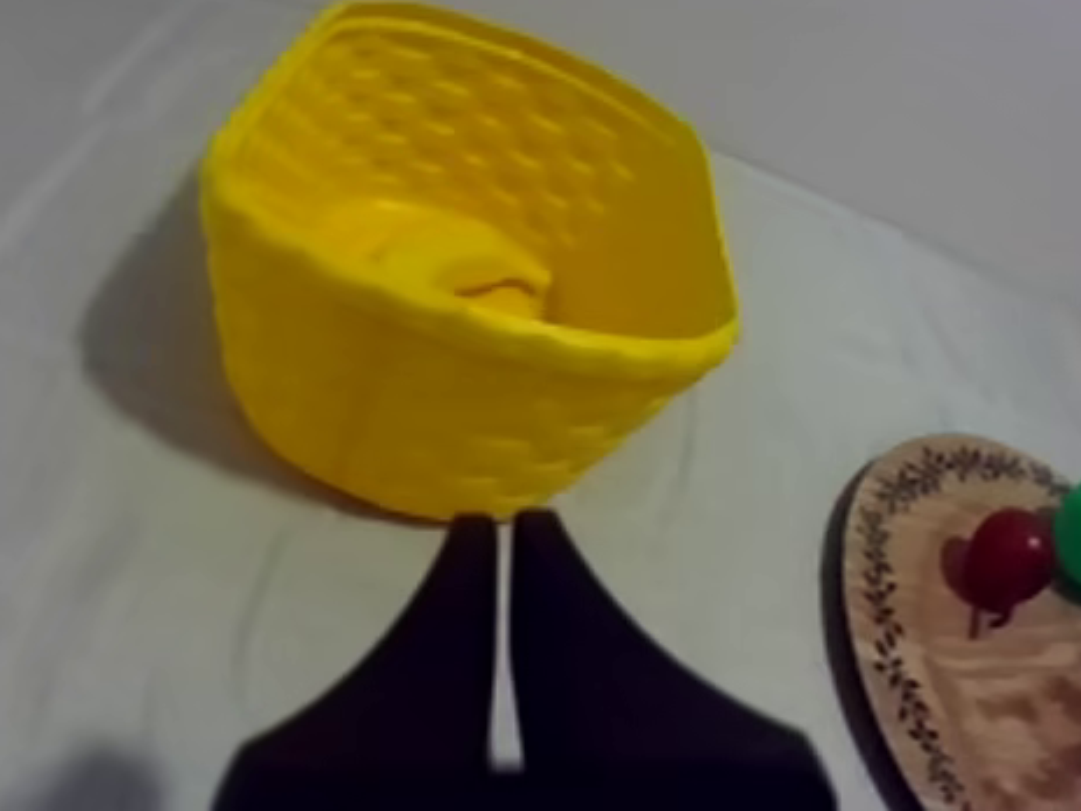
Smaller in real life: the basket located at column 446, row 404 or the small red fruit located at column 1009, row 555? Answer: the small red fruit
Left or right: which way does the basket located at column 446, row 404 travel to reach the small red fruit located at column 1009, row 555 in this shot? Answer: right
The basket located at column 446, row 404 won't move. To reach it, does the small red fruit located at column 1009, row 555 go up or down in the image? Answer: up
